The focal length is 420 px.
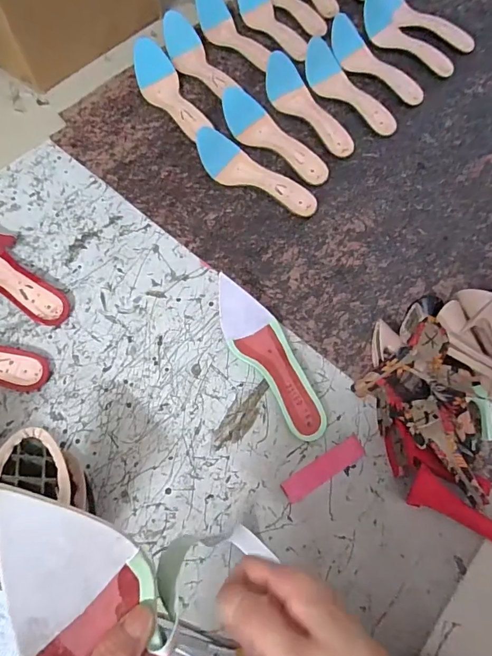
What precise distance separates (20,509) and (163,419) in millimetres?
347

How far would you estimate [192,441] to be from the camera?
0.544 metres

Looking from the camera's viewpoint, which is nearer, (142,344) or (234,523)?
(234,523)

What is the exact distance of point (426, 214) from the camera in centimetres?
69.7

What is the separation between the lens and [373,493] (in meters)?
0.527

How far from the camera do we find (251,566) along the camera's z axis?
278 mm

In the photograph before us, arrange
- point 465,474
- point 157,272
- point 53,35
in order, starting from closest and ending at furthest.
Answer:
1. point 465,474
2. point 157,272
3. point 53,35

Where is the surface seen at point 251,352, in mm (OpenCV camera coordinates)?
(7, 33, 580)

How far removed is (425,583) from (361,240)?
0.479m

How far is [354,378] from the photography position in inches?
22.91

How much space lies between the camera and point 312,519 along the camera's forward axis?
20.26 inches

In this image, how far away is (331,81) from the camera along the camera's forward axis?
78.9 cm

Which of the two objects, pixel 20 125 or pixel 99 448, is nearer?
pixel 99 448

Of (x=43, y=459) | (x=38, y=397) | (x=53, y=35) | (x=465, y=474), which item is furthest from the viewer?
(x=53, y=35)

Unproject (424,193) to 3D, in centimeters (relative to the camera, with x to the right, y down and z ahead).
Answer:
(30.7, -23.0, 71.6)

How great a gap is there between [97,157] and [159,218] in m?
0.171

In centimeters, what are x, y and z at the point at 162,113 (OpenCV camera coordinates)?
(-15.3, -39.3, 76.6)

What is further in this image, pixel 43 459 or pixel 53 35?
pixel 53 35

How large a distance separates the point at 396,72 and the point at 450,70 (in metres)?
0.116

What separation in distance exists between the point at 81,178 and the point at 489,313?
657 millimetres

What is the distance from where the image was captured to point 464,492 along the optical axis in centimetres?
49.6

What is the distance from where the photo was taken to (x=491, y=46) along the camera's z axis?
0.860m

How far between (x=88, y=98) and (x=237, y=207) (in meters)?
0.379
